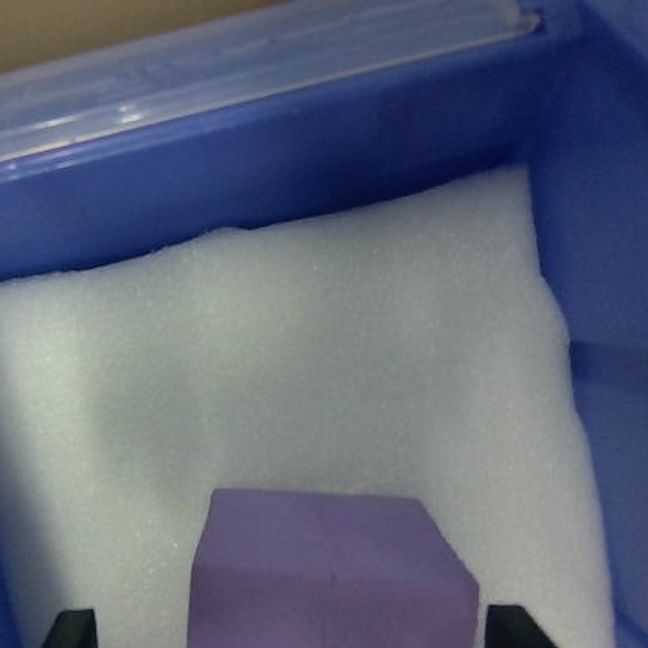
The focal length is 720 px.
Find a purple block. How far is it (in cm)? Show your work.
Position in the image: (336, 622)
Opposite edges: (190, 617), (476, 621)
Span in pixels = sqrt((476 - 190)^2 + (621 - 617)^2) = 286 px
True span ≈ 5.8 cm
Distance from the camera = focal length * true span / span in pixels = 720 * 5.8 / 286 = 14.6 cm
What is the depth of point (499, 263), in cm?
19.7
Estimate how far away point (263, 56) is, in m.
0.167
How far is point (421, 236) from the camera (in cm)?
19.8
